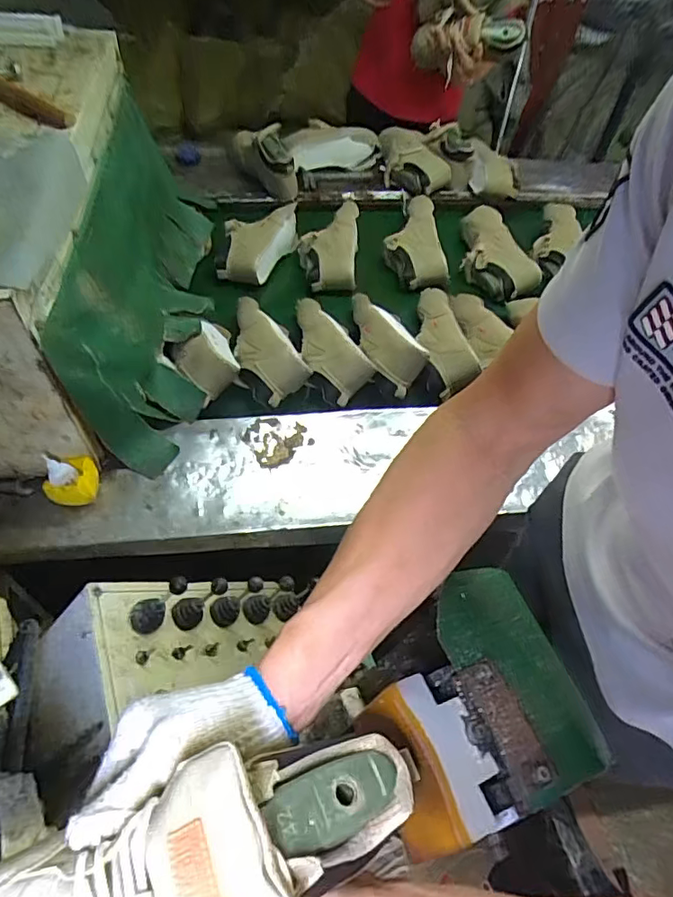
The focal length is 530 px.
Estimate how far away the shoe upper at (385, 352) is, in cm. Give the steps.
Endpoints: (353, 295), (415, 379)
Real span ~ 21.1 cm
Span in the image = sqrt((415 - 353)**2 + (379 - 295)**2) = 104 px
Depth = focal length * real span / span in the image = 530 * 21.1 / 104 = 107.5 cm
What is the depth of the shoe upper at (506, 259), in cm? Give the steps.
Endpoints: (465, 215), (525, 295)
Real span ~ 24.3 cm
Span in the image = sqrt((525 - 465)**2 + (295 - 215)**2) = 100 px
Depth = focal length * real span / span in the image = 530 * 24.3 / 100 = 128.8 cm
